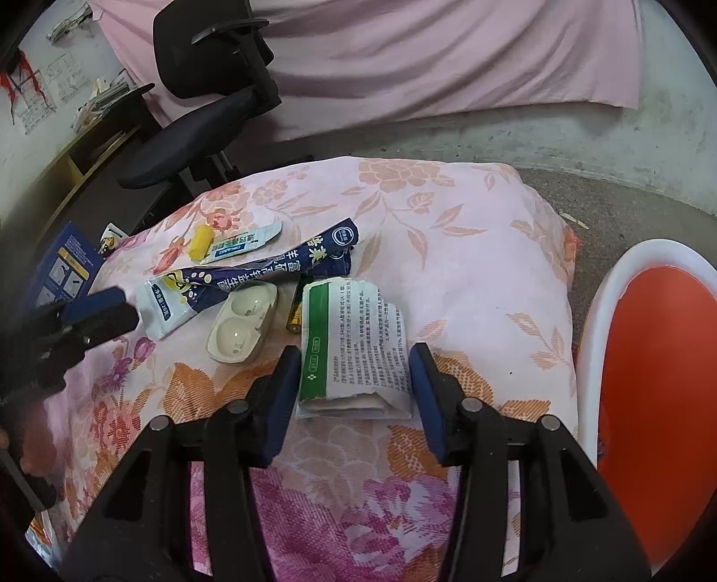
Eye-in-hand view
Quick one: the spot at pixel 309,204 nearer the lens than the battery @ 297,308?
A: Yes B: No
B
Can you tell how far the spot at pixel 455,329 is from the camera?
A: 21.1 centimetres B: 12.0 centimetres
B
Please compare the spot at pixel 281,203 and the cream plastic case @ 242,327 and say which is nearer to the camera.
A: the cream plastic case @ 242,327 B: the spot at pixel 281,203
A
the spot at pixel 130,297 or the spot at pixel 410,496 nearer to camera
A: the spot at pixel 410,496 B: the spot at pixel 130,297
A
How far is the spot at pixel 502,348 from me, looking through this camera?
A: 22.3 centimetres B: 2.5 centimetres C: 5.1 centimetres D: 10.7 centimetres
D
What's the range from the camera to the spot at pixel 384,116?
A: 77.6 centimetres B: 121.0 centimetres C: 188.6 centimetres
A
Calculate the distance from the battery @ 297,308 to the cream plastic case @ 242,327.
A: 2.1 centimetres B: 3.1 centimetres C: 4.6 centimetres
B
